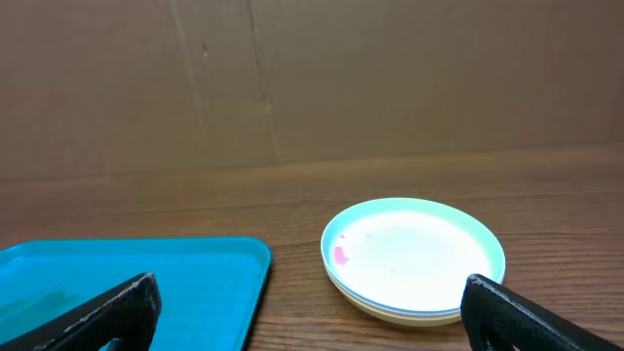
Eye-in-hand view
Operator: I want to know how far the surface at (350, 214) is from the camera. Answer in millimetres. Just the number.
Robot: 405
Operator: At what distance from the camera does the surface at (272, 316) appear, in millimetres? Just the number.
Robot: 309
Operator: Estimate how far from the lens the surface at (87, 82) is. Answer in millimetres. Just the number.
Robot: 638
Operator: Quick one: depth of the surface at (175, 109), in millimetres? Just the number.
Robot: 638
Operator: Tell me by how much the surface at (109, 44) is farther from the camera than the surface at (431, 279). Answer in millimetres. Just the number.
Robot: 285
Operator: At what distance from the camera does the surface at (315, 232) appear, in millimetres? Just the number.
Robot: 426
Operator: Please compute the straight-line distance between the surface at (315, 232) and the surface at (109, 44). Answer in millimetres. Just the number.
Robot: 539
